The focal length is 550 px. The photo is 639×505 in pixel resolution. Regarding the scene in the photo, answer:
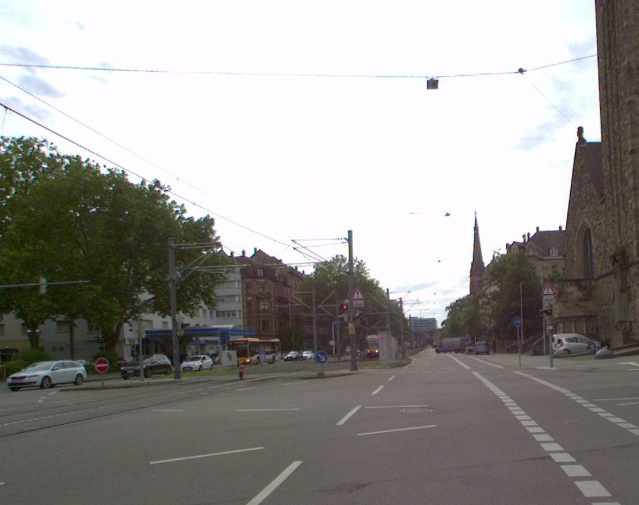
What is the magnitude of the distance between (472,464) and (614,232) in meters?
43.2

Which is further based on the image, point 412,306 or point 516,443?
point 412,306

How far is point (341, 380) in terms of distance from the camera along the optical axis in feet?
74.8

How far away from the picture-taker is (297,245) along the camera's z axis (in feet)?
102

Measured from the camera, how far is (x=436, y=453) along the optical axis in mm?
6826

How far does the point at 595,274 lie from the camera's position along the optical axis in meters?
47.5

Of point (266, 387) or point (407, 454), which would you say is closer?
point (407, 454)

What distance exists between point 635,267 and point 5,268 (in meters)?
49.7

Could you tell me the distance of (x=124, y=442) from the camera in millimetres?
9439

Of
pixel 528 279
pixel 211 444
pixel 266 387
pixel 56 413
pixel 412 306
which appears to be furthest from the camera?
pixel 412 306

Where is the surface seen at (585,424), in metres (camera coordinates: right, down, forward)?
(4.42, 2.77, 8.20)

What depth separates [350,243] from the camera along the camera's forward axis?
100 feet

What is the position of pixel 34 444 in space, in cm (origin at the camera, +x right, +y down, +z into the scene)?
(-451, 317, 989)

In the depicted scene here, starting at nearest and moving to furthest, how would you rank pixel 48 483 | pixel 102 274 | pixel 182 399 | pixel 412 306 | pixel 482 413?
1. pixel 48 483
2. pixel 482 413
3. pixel 182 399
4. pixel 102 274
5. pixel 412 306

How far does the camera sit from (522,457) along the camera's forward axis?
6.22m

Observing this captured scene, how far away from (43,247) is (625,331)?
47638 mm

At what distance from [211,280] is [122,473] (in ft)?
179

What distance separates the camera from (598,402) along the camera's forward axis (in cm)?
1108

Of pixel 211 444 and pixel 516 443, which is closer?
pixel 516 443

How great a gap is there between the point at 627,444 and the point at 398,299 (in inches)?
2543

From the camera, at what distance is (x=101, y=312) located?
5146 centimetres

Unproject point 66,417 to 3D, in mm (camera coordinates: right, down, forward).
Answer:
(-5785, 3941, 14247)

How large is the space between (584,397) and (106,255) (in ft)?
154
